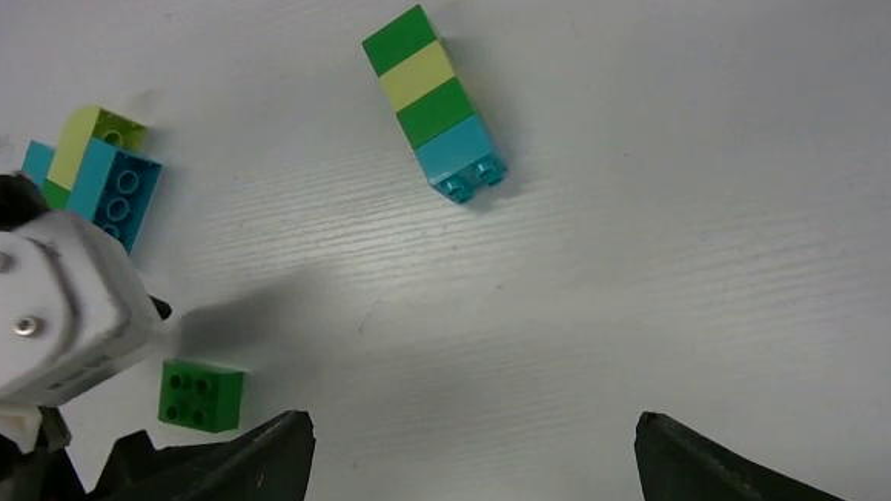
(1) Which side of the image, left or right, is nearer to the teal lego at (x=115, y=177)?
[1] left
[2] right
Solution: [1]
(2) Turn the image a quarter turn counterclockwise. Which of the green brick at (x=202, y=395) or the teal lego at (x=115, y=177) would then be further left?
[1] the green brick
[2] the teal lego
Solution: [2]
